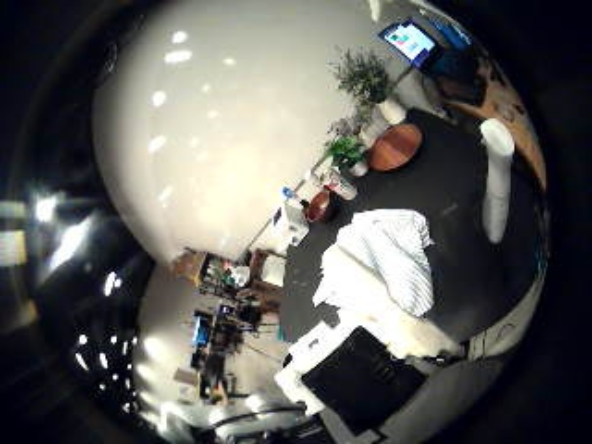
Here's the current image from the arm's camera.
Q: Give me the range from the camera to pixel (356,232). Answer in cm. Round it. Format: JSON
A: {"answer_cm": 50}
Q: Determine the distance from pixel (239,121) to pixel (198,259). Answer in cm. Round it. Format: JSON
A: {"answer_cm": 216}
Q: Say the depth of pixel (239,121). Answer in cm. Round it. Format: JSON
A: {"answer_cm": 68}
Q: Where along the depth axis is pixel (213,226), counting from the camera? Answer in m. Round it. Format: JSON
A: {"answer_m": 1.51}
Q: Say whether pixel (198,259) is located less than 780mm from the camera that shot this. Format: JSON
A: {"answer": false}
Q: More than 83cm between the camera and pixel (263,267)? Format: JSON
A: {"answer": true}
